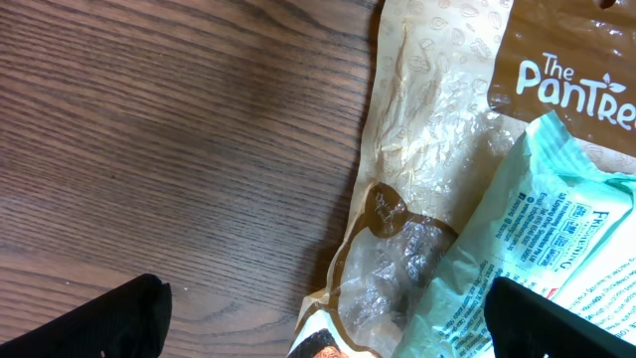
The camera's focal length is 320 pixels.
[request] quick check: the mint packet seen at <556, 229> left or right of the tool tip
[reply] right
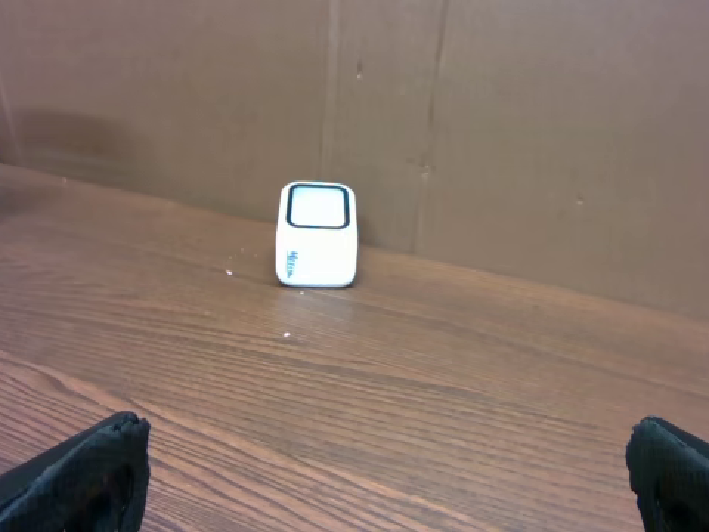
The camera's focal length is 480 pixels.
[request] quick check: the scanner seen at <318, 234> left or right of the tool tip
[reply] left
